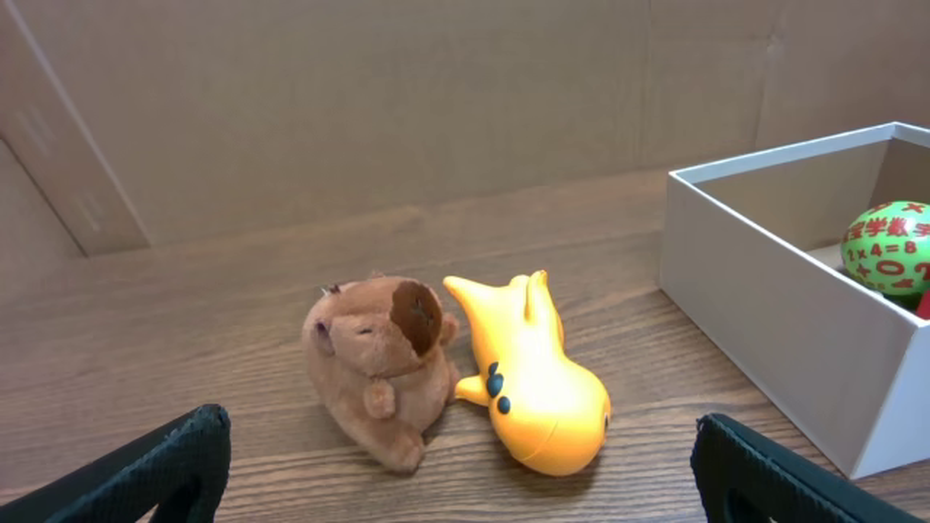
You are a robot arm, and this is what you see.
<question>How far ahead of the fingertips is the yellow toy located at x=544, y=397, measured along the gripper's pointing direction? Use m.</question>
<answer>Moving straight along its axis, the tool tip reaches the level of the yellow toy located at x=544, y=397 after 0.112 m.</answer>
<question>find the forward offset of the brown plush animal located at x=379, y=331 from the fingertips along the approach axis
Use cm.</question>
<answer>In the gripper's forward direction, the gap from the tips to the brown plush animal located at x=379, y=331 measures 13.4 cm.</answer>
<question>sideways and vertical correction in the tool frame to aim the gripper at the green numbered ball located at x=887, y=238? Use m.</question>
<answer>In the gripper's frame, pointing the fingers straight at the green numbered ball located at x=887, y=238 calls for a shift of 0.280 m right and 0.050 m down.</answer>
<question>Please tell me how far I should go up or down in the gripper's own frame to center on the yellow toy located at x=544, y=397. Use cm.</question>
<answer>The TCP, moving up or down in gripper coordinates to center on the yellow toy located at x=544, y=397, needs to go 9.2 cm down.</answer>
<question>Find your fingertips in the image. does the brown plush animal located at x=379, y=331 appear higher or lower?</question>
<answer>The brown plush animal located at x=379, y=331 is higher in the image.</answer>
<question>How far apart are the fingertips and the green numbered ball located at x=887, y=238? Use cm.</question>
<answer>Measured at the fingertips, my distance to the green numbered ball located at x=887, y=238 is 35.8 cm.</answer>
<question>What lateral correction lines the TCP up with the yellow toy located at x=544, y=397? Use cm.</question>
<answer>The sideways correction needed to align the end effector with the yellow toy located at x=544, y=397 is 3.9 cm right.</answer>
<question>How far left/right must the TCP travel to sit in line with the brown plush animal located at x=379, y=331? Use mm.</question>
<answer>Compared with the fingertips, the brown plush animal located at x=379, y=331 sits off to the side by 45 mm left.</answer>
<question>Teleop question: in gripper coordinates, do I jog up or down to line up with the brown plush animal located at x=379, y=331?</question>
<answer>In the gripper frame, pointing straight at the brown plush animal located at x=379, y=331 requires the gripper to move down.</answer>
